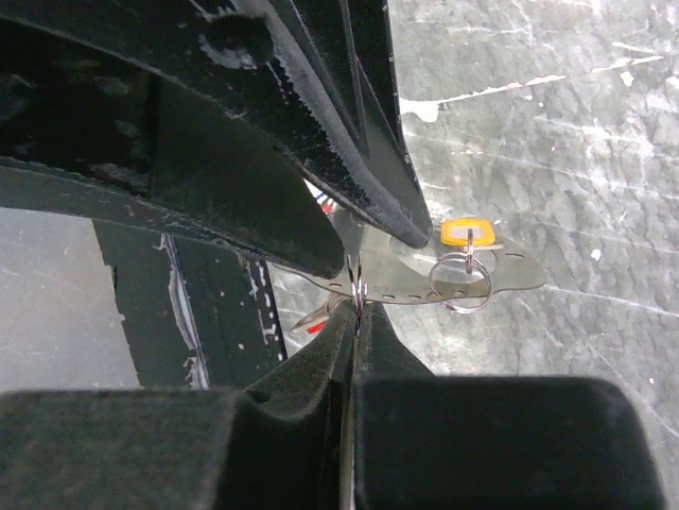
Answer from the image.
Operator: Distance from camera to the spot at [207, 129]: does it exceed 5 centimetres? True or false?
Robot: True.
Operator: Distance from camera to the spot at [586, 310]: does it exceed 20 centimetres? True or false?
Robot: True.
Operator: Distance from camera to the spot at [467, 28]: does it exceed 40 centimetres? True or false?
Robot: False.
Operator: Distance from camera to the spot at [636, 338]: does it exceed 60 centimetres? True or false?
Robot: False.
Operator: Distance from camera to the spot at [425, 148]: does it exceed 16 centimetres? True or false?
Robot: True.
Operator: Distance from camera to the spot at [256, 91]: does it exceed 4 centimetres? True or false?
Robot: True.
